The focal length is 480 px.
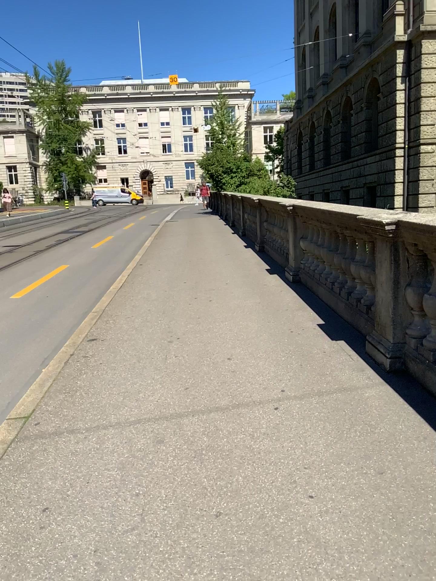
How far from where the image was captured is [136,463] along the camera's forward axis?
2500 millimetres

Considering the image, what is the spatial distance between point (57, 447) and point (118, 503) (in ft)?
2.30

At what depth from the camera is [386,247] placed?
3289mm

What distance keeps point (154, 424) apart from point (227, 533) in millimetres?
1048

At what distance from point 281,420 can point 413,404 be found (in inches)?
30.5

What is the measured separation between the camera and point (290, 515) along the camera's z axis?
2.02m

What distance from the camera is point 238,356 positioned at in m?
3.87

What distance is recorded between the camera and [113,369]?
3.79 meters

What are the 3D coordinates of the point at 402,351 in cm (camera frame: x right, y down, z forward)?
(126, 43, 334)

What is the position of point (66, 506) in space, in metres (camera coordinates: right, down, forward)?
(-0.69, 0.99, 2.20)

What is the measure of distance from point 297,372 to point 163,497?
1556 millimetres

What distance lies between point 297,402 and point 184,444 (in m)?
0.80

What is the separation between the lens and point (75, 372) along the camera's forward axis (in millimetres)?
3820

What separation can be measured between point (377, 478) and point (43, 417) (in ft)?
6.70

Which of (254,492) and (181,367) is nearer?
(254,492)

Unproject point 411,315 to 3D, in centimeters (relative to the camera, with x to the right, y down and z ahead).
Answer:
(127, 18, 321)

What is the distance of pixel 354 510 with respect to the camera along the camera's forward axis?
6.61 ft

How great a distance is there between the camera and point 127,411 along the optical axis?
3100 millimetres

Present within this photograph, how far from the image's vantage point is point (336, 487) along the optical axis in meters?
2.17
